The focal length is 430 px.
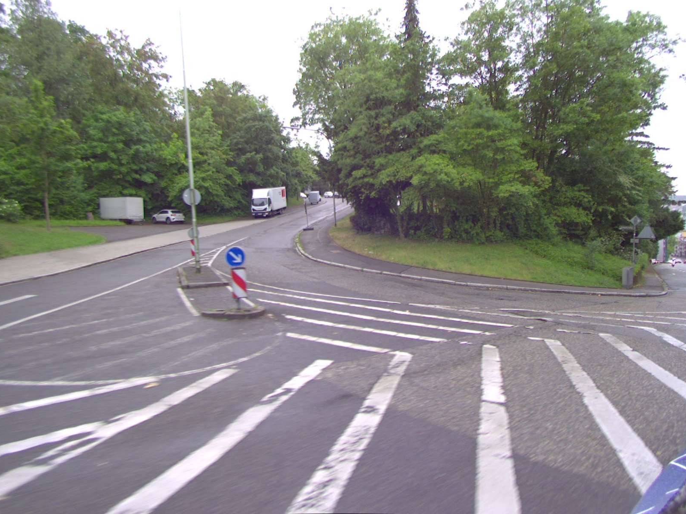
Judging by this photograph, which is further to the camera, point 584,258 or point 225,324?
point 584,258

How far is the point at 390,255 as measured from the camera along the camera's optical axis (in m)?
20.6

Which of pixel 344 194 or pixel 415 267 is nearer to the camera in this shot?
pixel 415 267

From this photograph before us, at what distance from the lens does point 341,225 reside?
3331cm

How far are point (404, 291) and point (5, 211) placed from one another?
39.2 metres

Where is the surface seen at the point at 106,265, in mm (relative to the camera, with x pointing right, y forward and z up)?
(-9957, 17896, -347)

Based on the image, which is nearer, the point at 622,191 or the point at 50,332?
the point at 50,332

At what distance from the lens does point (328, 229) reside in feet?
105

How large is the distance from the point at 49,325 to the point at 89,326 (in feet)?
2.34

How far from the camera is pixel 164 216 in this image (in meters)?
45.9

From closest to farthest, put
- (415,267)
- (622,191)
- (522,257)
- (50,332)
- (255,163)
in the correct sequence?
(50,332)
(415,267)
(522,257)
(622,191)
(255,163)

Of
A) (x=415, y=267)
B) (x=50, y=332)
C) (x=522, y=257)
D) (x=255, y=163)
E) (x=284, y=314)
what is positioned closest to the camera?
(x=50, y=332)

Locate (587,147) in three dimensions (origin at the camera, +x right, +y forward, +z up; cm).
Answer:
(1644, 2855, 707)

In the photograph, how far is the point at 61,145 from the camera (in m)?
30.4

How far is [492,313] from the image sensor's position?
10.00 meters

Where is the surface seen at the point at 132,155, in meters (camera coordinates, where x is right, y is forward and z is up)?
(-26.47, 53.26, 12.30)

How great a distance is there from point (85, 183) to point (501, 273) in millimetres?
44529

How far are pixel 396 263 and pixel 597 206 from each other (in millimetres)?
14249

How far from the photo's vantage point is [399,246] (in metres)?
22.6

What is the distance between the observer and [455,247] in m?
21.8

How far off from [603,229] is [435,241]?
11594mm

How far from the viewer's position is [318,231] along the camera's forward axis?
3143 cm

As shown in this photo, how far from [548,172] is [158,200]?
40.7 m
